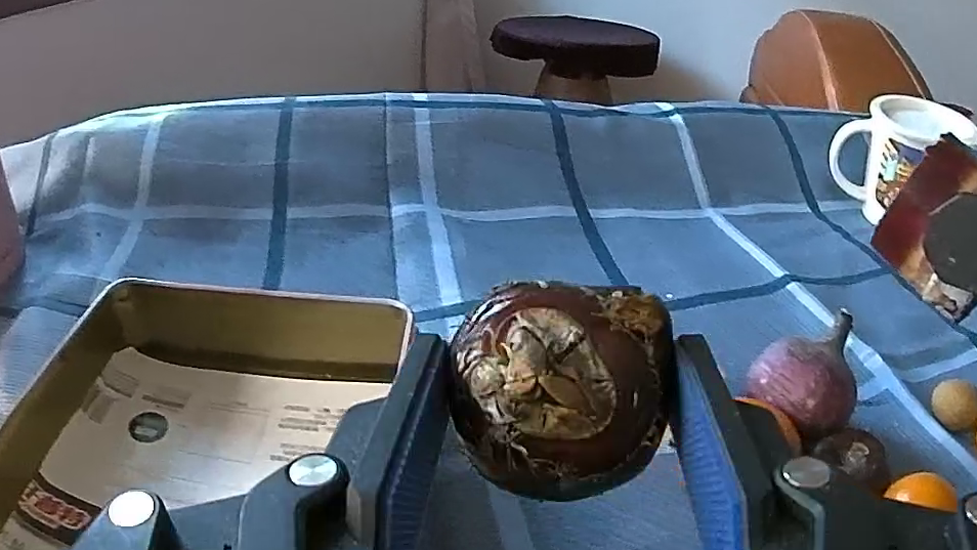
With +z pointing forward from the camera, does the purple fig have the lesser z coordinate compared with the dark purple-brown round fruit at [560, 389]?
no

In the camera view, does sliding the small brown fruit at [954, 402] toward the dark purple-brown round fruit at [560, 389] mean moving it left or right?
left

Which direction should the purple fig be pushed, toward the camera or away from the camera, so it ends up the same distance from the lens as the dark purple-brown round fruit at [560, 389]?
toward the camera

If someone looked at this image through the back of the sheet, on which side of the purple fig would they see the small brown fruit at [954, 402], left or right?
left

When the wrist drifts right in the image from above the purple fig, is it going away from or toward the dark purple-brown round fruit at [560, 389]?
away from

